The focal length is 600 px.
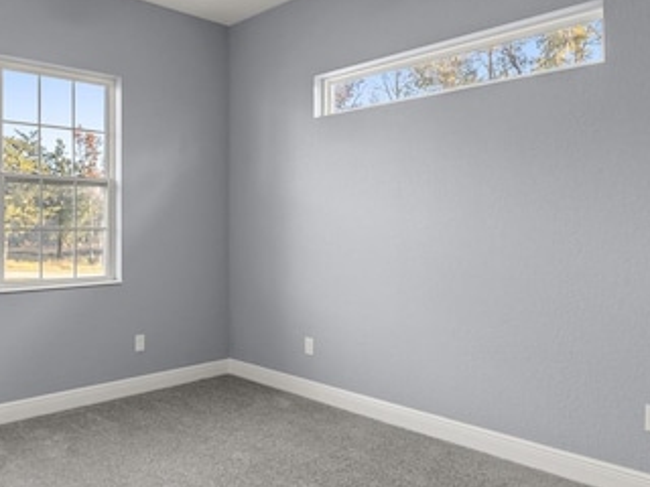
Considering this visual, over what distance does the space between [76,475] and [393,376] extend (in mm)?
2017

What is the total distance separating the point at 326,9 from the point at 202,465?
3101 mm

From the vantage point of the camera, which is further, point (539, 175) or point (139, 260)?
point (139, 260)

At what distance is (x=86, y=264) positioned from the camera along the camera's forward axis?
13.3 feet

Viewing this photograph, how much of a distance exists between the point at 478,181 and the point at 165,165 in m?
2.22

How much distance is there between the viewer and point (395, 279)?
3979mm

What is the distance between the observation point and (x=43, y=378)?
368 cm

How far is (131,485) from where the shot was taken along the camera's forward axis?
278 centimetres

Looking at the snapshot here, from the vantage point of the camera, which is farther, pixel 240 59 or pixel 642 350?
pixel 240 59

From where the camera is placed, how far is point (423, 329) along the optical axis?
3.85 metres

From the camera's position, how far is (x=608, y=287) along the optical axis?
3.22m

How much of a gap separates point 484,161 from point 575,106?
52 centimetres

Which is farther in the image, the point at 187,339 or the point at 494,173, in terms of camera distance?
the point at 187,339

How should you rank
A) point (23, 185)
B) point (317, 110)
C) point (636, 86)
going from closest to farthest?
point (636, 86) < point (23, 185) < point (317, 110)

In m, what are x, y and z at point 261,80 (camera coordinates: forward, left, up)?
(4.69, 0.52, 1.29)

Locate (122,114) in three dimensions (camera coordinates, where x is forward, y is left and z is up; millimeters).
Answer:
(4139, 1461, 937)

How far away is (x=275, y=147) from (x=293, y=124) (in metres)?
0.24

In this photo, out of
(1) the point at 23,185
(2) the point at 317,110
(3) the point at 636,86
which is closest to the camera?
(3) the point at 636,86

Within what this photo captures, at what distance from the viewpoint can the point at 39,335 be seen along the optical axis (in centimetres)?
366

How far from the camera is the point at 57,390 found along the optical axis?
12.3 ft

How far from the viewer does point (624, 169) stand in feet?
10.4

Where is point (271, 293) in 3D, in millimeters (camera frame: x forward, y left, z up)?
(4677, 437, -380)

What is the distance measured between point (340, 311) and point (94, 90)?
7.66ft
